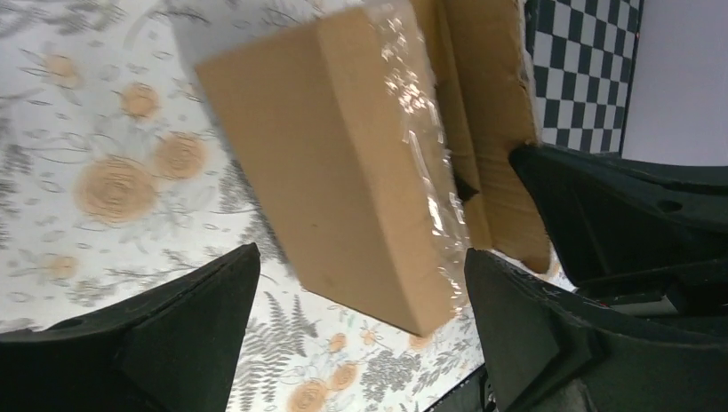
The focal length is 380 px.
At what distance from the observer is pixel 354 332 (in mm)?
363

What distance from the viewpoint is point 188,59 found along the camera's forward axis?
0.786 ft

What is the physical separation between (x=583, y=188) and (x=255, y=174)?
190mm

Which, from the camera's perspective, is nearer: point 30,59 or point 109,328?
point 109,328

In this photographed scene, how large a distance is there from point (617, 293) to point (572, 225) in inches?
1.50

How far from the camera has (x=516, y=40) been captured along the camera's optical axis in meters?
0.178

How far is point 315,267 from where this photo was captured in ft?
0.869

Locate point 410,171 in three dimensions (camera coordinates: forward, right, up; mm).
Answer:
(185, 22, 16)

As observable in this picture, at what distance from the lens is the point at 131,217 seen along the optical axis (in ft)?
0.772

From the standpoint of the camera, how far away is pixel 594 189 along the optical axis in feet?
0.583

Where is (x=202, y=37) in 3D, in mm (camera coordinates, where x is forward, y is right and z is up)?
(242, -102, 107)

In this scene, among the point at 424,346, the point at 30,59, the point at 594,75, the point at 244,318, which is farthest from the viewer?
the point at 594,75

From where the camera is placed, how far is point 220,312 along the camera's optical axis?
0.360ft

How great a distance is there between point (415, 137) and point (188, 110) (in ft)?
0.503

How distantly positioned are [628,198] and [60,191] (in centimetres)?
28.8

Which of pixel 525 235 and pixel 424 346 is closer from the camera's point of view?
pixel 525 235

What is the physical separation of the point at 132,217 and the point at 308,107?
5.58 inches

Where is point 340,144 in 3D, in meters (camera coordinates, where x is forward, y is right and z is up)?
(0.173, -0.011, 0.028)

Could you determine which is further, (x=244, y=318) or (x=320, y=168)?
(x=320, y=168)

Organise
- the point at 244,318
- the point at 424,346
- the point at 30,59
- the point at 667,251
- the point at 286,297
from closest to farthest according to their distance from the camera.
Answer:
the point at 244,318 → the point at 667,251 → the point at 30,59 → the point at 286,297 → the point at 424,346

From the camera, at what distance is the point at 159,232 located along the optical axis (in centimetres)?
24.6

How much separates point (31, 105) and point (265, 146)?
0.120m

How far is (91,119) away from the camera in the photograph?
215 millimetres
